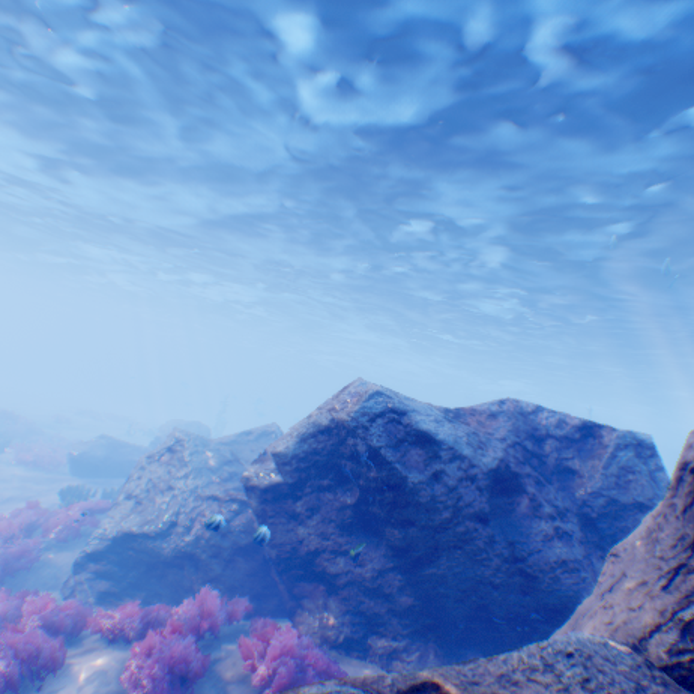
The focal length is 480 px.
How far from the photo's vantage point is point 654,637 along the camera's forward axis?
323 centimetres

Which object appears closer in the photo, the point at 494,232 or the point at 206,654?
the point at 206,654

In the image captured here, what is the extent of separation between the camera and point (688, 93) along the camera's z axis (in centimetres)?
976

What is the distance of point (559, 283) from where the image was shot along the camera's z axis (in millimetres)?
21666

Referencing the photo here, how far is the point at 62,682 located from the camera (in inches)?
246

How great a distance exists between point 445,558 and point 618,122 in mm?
10597

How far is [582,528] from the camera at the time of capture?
6504mm

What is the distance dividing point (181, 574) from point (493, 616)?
6.13m

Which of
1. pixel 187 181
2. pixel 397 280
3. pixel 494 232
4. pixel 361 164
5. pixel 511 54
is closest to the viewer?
pixel 511 54

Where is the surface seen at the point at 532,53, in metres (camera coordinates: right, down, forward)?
(3.82, -5.98, 9.81)

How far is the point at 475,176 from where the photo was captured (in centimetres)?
1476

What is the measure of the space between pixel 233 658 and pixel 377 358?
2155 inches

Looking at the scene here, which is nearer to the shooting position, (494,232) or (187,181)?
(494,232)

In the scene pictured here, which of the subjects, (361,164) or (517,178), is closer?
(517,178)

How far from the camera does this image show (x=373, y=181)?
54.4 feet

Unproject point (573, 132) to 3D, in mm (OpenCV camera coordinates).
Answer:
(5631, -5284, 11781)

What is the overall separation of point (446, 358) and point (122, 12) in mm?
41567

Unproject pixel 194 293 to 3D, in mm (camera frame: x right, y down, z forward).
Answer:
(-13800, -4808, 45163)

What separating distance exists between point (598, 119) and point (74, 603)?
47.5 feet

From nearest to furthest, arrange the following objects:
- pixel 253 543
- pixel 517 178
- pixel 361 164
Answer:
1. pixel 253 543
2. pixel 517 178
3. pixel 361 164

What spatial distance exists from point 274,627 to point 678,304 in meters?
21.9

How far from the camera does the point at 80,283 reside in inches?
2140

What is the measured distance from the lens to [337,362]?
77232mm
